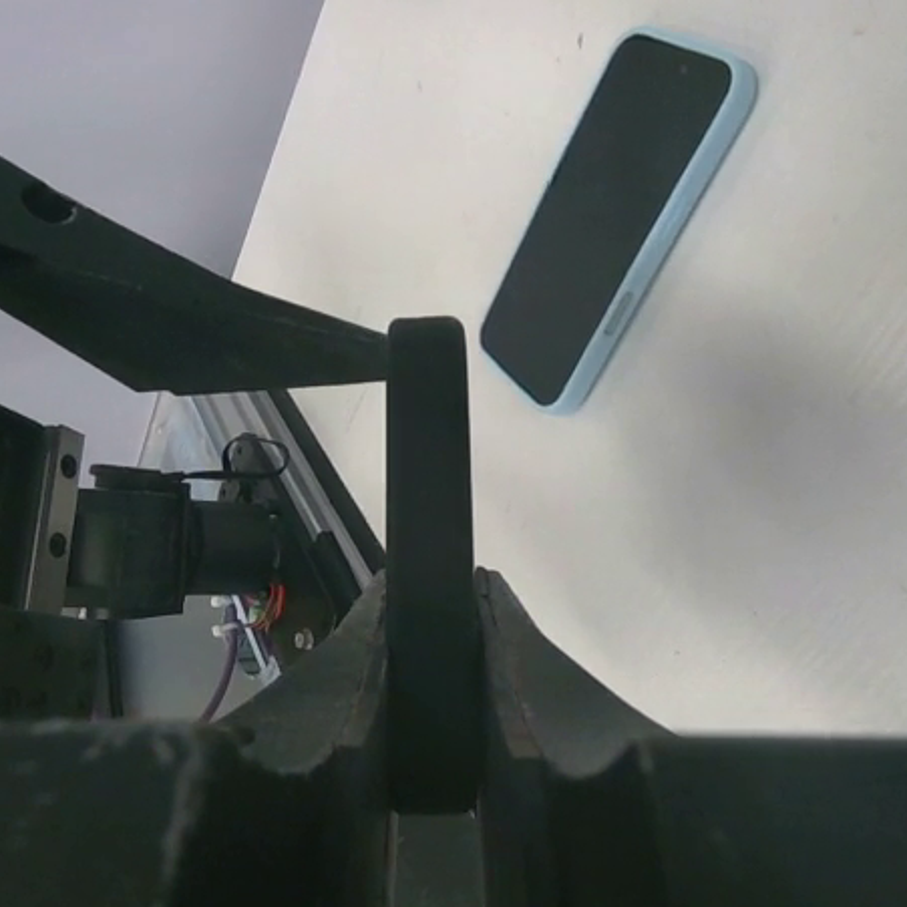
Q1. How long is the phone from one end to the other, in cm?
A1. The overall length of the phone works out to 14.6 cm.

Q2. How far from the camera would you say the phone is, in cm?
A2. The photo places the phone at a depth of 29.6 cm.

